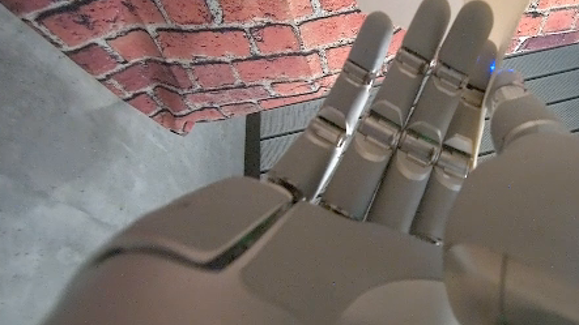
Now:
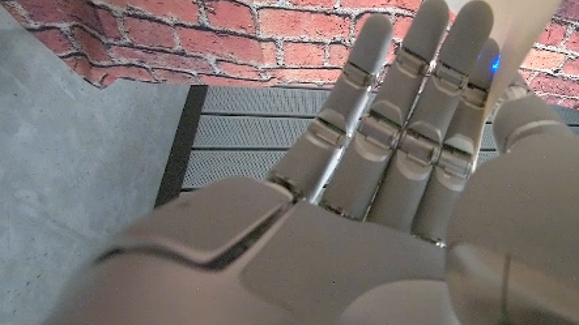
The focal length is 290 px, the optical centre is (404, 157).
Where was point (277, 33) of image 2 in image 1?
[319, 43]
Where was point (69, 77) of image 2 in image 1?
[158, 133]
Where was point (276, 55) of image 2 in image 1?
[321, 64]
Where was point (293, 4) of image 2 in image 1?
[328, 11]
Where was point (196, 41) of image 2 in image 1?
[252, 71]
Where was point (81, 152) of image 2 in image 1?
[180, 193]
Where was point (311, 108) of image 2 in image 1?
hidden
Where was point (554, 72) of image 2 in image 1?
out of view
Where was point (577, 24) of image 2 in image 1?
out of view
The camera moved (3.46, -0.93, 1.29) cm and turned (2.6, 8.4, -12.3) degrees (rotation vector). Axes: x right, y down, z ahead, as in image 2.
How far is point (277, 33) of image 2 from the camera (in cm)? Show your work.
Same point in image 1: (319, 43)
Lens distortion: small, but non-square pixels can throw off triangulation
Estimated depth ≈ 60.3 cm
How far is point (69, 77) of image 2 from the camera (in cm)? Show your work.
Same point in image 1: (158, 133)
Lens distortion: small, but non-square pixels can throw off triangulation
Estimated depth ≈ 79.5 cm
